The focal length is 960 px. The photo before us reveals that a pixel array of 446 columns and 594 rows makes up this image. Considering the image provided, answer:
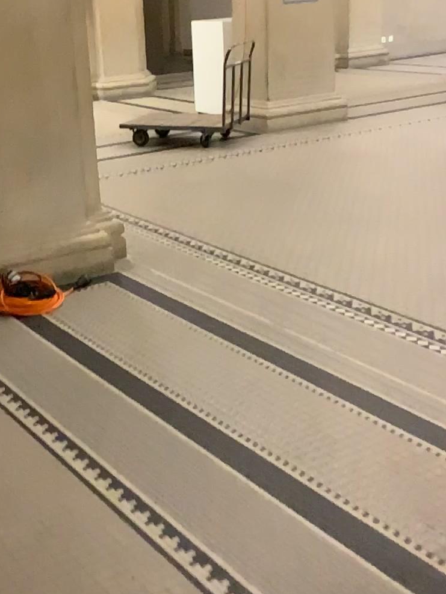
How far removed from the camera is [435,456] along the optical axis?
122 inches

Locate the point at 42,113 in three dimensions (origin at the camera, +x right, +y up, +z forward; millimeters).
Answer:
(-913, 928, 4780)

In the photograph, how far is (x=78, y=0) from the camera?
4742 mm

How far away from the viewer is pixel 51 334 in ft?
14.1

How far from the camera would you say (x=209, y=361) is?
394 cm

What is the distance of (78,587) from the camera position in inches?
99.3

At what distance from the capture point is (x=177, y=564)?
2.60 meters

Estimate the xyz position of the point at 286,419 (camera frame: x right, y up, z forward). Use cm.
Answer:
(22, -43, 340)

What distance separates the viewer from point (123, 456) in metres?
3.18

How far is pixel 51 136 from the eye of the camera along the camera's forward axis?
191 inches

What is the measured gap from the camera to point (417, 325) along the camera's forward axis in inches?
166
